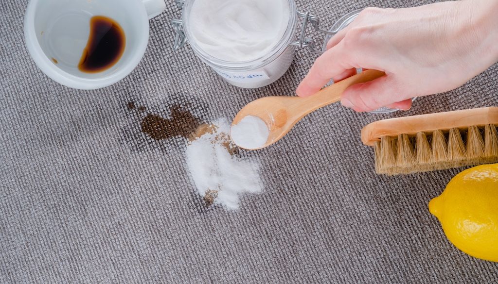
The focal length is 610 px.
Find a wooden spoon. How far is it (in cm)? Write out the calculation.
Location: (297, 105)
Edge pixels: (231, 125), (384, 73)
Span in pixels = √((384 − 231)² + (125 − 73)²) = 162 px
Physical span ≈ 12.2 cm
Distance = focal length × physical span / span in pixels = 610 × 12.2 / 162 = 45.9 cm
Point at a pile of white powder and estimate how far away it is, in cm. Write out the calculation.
Location: (221, 168)
Edge pixels: (200, 136), (238, 207)
Span in pixels = √((238 − 200)² + (207 − 136)²) = 81 px
Physical span ≈ 6.7 cm
Distance = focal length × physical span / span in pixels = 610 × 6.7 / 81 = 50.5 cm
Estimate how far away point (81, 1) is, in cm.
48.3
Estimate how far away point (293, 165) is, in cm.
50.4
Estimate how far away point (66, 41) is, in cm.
48.9
